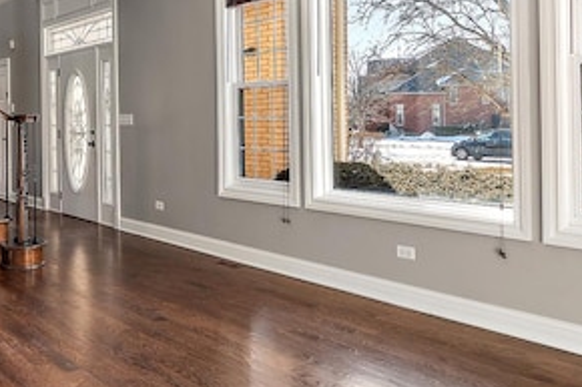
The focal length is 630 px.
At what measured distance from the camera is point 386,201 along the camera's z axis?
4.42 metres

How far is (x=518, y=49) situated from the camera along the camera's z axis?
366cm

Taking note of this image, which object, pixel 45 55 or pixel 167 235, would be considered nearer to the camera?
pixel 167 235

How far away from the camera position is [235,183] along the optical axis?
5.37 metres

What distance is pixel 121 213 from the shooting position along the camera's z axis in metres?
6.56

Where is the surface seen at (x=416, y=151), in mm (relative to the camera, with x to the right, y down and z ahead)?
(769, -289, 4328)

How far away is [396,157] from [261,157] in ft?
3.94

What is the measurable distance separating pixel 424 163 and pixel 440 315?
36.5 inches

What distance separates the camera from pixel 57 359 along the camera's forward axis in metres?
3.09

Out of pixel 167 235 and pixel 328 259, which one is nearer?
pixel 328 259

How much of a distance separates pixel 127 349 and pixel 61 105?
4.94 m

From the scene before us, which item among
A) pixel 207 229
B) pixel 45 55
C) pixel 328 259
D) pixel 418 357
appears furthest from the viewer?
pixel 45 55

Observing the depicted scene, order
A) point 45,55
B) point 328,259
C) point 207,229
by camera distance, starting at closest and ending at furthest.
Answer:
point 328,259 < point 207,229 < point 45,55

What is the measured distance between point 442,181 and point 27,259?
312 centimetres

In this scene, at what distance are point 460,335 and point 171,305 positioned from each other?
167cm

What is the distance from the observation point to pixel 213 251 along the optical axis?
555 cm

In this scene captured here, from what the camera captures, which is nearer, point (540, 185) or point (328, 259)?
point (540, 185)

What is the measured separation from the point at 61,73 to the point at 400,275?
504 centimetres

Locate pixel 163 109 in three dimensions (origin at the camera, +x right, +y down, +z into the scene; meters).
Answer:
(-1.22, -0.81, 5.92)

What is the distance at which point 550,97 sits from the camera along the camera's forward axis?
3.58 metres

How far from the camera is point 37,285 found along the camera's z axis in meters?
4.37

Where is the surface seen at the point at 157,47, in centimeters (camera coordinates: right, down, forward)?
(-129, -141, 589)

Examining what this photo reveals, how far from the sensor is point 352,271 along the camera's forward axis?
180 inches
